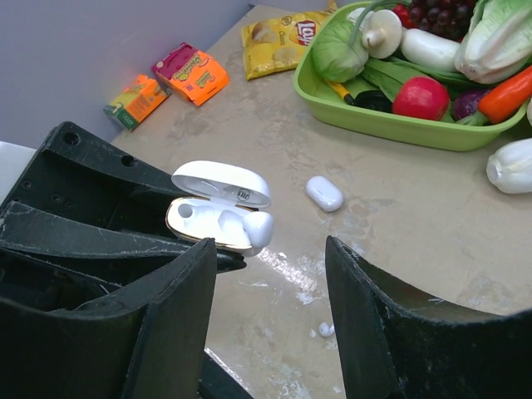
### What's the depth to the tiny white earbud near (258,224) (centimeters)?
about 15.6 centimeters

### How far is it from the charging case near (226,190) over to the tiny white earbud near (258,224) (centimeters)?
about 2.9 centimeters

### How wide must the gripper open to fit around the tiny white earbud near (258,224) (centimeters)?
about 1.3 centimeters

